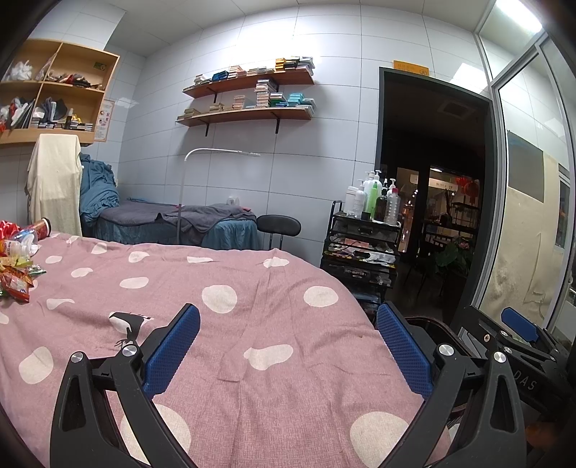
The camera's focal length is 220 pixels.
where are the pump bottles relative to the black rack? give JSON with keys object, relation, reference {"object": "pump bottles", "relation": "on", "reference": "black rack"}
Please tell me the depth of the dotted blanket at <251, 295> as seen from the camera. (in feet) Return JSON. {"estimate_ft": 1.4}
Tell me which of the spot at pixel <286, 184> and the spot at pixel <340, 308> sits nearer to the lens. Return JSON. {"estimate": "spot at pixel <340, 308>"}
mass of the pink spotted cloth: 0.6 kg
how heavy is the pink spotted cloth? 0.6 kg
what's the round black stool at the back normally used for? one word Sitting
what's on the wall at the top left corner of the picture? It's an open wooden shelf unit with assorted items on it.
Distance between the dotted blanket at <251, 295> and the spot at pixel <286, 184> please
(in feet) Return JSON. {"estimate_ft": 4.2}
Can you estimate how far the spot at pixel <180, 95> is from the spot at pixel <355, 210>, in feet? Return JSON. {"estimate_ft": 7.1}
